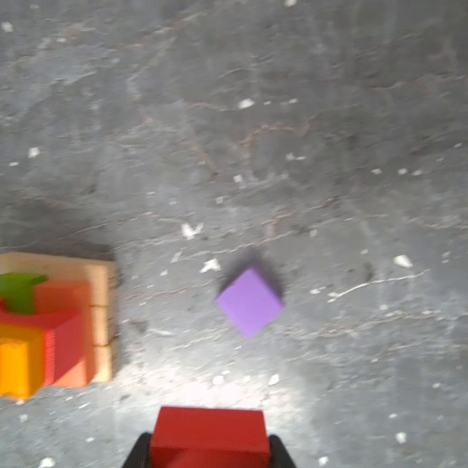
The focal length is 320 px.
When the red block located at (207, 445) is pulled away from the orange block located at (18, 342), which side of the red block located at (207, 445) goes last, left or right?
Left
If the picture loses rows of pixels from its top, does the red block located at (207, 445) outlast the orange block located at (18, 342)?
Yes
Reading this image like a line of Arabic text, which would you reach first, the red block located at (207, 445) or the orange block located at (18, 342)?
The red block
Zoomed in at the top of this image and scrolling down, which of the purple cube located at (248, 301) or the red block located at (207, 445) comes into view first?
The purple cube
